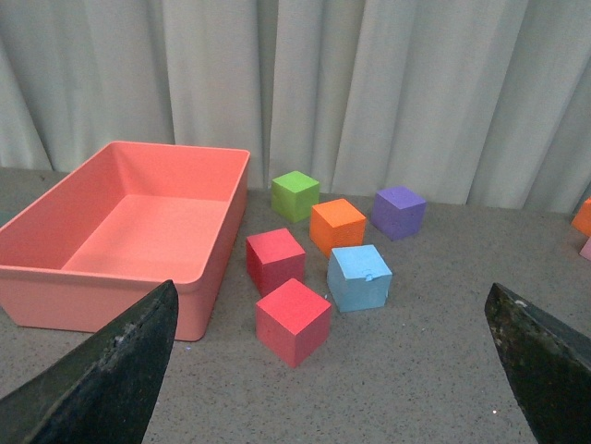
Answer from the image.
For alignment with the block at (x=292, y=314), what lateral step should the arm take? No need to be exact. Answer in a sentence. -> Centering the tool tip on the block at (x=292, y=314) calls for a sideways translation of 0.01m to the left.
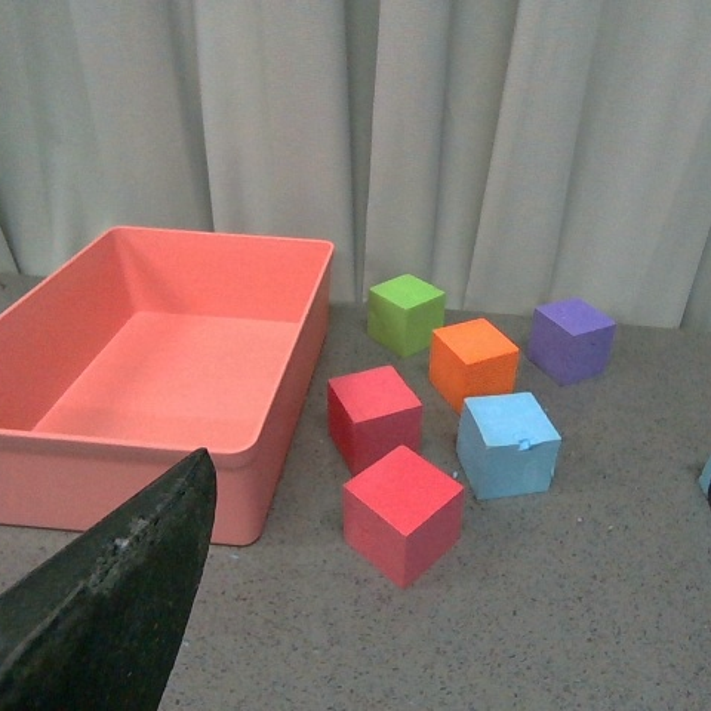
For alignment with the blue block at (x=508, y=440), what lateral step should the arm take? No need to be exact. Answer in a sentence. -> Centering the tool tip on the blue block at (x=508, y=440) calls for a sideways translation of 0.07m to the right.
